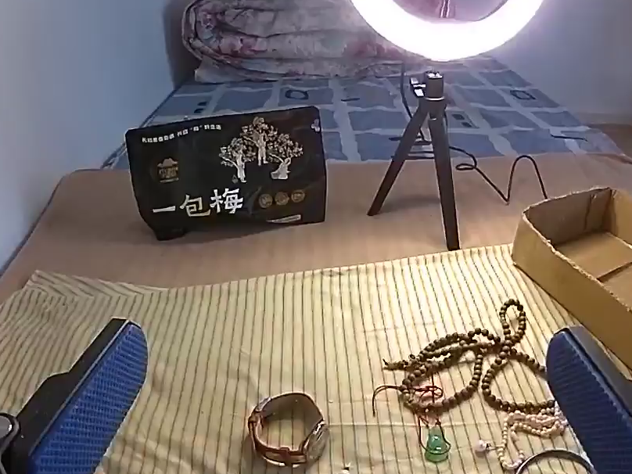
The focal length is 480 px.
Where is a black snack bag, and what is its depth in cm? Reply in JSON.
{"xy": [227, 174], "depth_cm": 56.0}
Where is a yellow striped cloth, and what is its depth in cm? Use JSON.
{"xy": [200, 321], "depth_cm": 44.2}
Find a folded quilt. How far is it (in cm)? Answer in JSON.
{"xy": [277, 23], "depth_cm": 123.4}
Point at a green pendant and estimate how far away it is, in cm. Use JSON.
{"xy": [436, 445], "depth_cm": 31.8}
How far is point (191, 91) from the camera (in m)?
1.248
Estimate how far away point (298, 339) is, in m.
0.427
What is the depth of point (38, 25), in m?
0.594
